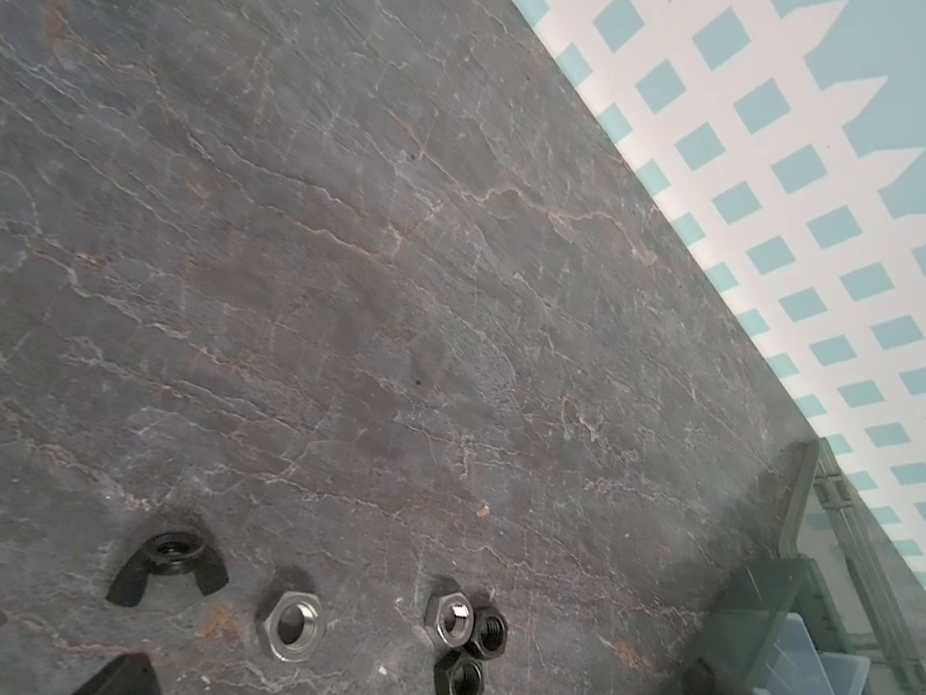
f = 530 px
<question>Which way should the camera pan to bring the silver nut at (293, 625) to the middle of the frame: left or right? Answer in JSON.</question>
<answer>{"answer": "left"}</answer>
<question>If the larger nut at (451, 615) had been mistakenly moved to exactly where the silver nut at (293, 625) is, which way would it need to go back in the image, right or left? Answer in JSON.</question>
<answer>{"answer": "right"}</answer>
